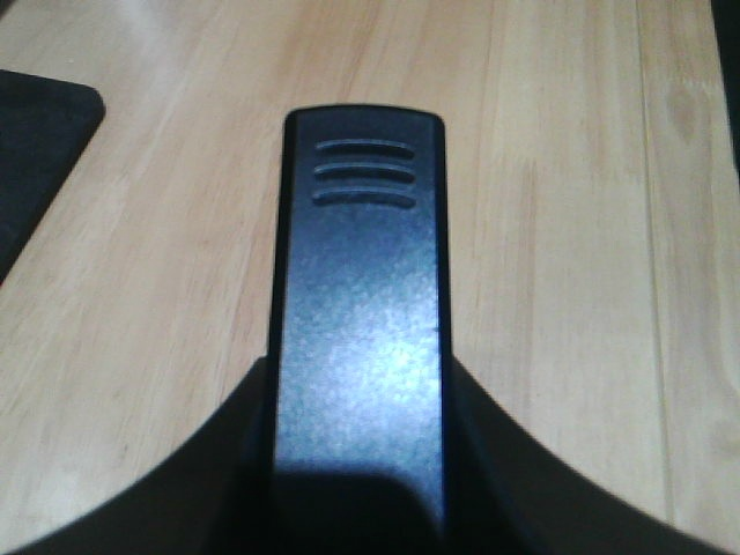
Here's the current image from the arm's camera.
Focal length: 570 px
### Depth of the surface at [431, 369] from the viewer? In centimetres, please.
The surface at [431, 369] sits about 9.0 centimetres away.

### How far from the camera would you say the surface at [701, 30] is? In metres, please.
It's 0.317 metres away.

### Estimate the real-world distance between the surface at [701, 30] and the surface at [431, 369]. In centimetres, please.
I get 32.2 centimetres.

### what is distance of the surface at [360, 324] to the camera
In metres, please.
Looks like 0.093 metres.

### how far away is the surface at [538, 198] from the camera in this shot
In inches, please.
It's roughly 10.3 inches from the lens.

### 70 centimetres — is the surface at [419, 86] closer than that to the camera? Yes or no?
yes

